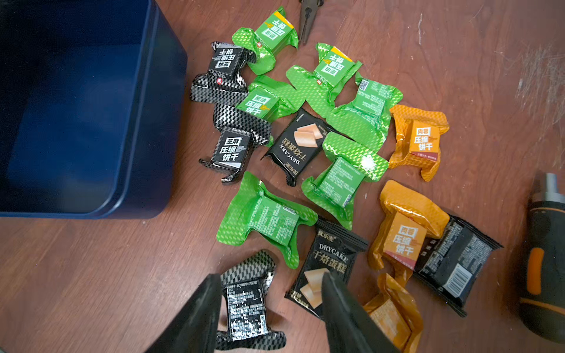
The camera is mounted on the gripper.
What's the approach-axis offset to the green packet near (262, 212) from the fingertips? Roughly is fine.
93 millimeters
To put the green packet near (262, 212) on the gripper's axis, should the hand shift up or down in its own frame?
Down
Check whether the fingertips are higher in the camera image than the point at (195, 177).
No
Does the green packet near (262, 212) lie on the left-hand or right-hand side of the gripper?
Left
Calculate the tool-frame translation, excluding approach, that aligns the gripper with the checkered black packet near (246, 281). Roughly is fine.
Left 28 millimeters and down 74 millimeters
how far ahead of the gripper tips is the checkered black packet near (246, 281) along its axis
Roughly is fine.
59 millimeters
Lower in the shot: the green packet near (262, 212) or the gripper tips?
The gripper tips
